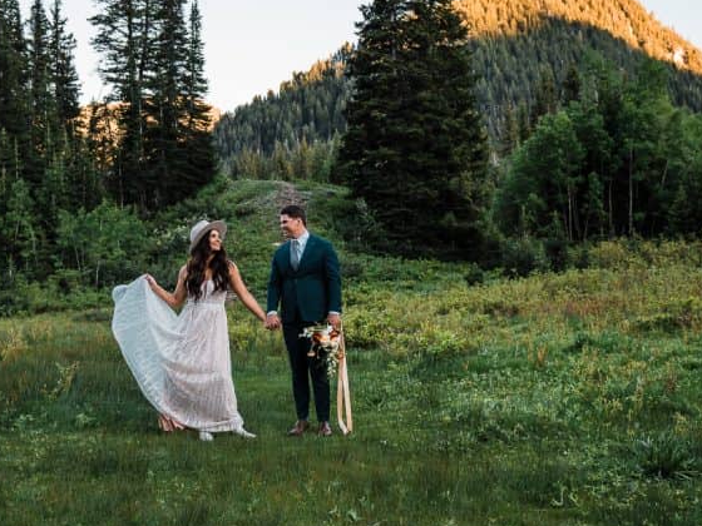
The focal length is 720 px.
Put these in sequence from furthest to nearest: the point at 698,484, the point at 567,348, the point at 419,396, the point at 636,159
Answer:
the point at 636,159, the point at 567,348, the point at 419,396, the point at 698,484

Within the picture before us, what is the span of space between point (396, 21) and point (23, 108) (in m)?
29.9

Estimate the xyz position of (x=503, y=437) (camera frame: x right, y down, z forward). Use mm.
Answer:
(1782, 2025, 8514)

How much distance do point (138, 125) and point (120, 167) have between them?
2.84m

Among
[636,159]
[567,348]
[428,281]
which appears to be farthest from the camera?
[636,159]

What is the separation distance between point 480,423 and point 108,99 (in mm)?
42543

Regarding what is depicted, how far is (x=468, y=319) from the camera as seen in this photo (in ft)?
59.4

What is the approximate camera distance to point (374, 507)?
6.25 meters

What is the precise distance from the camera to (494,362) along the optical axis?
12.9m

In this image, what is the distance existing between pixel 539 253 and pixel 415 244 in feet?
22.0

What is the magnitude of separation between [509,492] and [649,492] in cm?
121

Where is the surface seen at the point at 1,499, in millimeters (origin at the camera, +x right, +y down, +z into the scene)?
(-3136, 2110, 6718)

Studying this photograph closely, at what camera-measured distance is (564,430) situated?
8.59m

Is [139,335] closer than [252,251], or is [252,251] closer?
[139,335]

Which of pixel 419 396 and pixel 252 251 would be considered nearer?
pixel 419 396

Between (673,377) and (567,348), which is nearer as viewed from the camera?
(673,377)

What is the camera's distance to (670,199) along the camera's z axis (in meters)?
38.1

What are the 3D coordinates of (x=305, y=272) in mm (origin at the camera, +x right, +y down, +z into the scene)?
(-585, 109, 9303)

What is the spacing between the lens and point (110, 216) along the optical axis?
34.9 metres

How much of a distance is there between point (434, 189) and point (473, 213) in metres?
2.38

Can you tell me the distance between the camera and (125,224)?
3541cm

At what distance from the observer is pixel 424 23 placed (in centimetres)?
3594

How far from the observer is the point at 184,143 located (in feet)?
149
